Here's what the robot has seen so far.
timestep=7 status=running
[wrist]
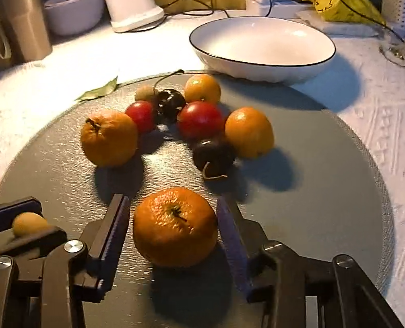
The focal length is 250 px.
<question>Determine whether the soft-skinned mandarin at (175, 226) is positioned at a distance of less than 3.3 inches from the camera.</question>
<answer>No.</answer>
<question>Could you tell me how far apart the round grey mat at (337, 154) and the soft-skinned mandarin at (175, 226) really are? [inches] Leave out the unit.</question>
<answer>5.4</answer>
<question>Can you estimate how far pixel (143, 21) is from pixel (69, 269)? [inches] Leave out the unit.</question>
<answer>17.2</answer>
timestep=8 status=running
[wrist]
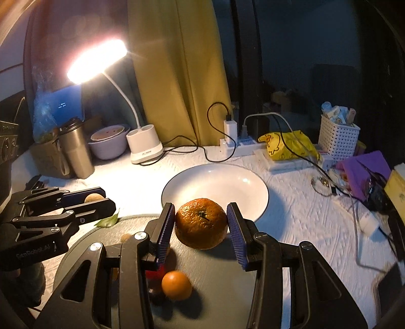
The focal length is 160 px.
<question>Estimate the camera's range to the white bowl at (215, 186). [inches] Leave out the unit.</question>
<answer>11.8</answer>
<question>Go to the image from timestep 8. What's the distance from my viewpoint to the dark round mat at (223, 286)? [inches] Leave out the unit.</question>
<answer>5.6</answer>
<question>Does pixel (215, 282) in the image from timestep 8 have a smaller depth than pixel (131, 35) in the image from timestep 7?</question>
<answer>Yes.</answer>
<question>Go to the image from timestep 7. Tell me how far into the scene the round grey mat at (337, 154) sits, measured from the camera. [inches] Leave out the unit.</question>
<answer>6.9</answer>
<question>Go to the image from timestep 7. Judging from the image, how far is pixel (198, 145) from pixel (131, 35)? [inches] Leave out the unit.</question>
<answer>12.5</answer>
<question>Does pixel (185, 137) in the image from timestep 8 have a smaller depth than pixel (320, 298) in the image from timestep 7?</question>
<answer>No.</answer>
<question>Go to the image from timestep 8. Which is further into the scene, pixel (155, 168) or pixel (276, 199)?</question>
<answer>pixel (155, 168)</answer>
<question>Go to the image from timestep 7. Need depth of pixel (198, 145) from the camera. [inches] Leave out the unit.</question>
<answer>6.4</answer>
